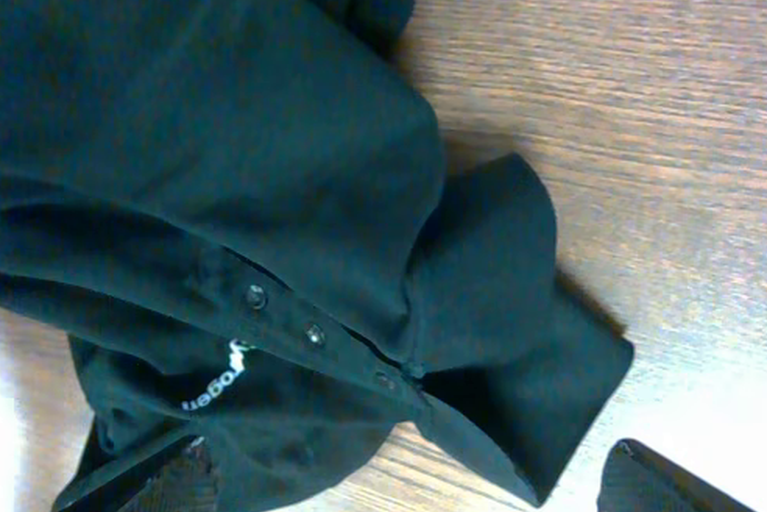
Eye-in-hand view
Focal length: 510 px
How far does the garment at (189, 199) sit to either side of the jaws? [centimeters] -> Left by 8.6 centimeters.
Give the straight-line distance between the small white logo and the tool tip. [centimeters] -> ~18.4 centimeters.
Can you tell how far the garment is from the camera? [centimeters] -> ~19.7 centimeters.
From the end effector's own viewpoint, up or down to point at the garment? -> Up.
